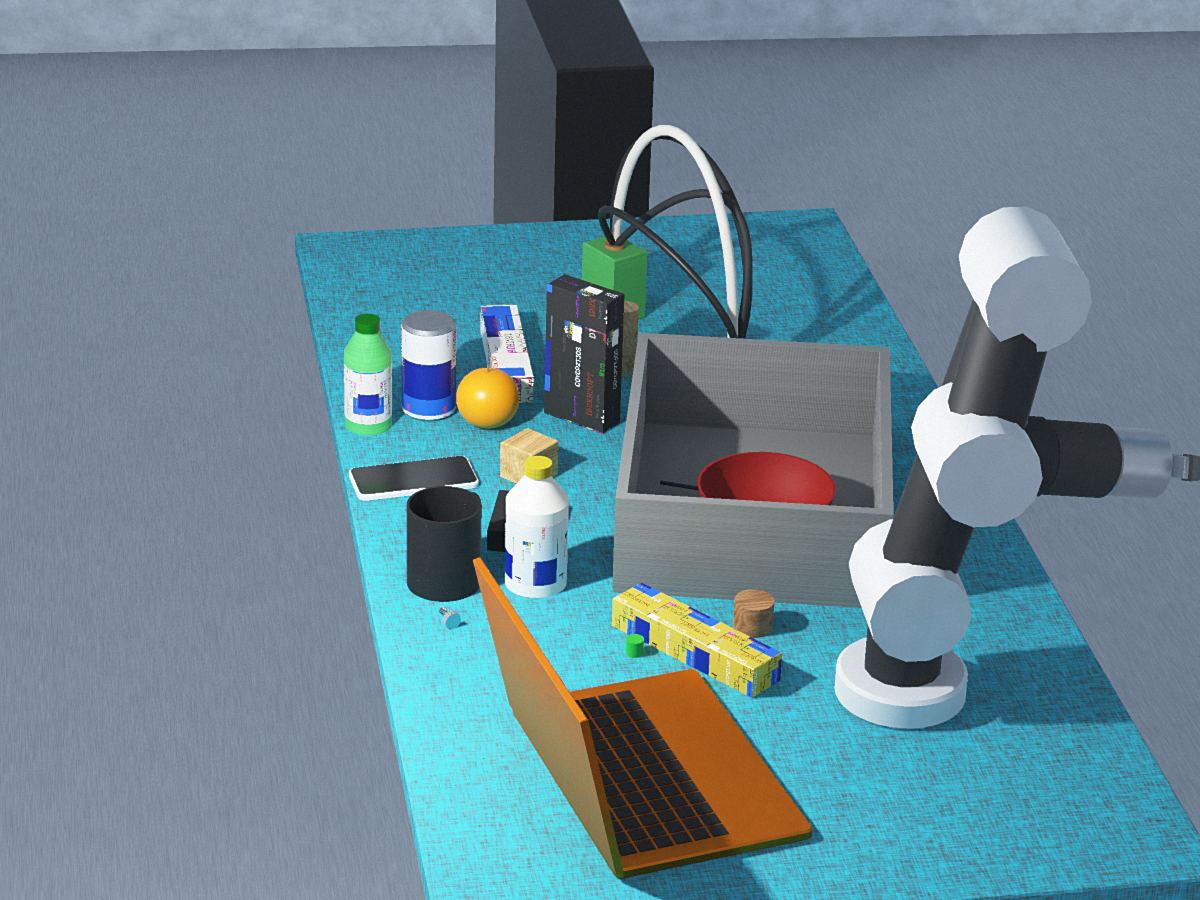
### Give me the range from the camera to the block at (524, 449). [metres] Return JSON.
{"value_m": 3.48}

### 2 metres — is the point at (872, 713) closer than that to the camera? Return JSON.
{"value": false}

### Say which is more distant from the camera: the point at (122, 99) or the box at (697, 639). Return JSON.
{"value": "point at (122, 99)"}

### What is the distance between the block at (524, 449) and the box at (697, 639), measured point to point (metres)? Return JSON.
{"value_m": 0.43}

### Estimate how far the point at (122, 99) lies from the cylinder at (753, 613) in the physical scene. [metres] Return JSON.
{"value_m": 3.56}

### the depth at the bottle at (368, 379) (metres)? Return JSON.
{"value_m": 3.56}

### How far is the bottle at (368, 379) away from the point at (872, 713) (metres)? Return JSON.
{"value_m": 0.82}

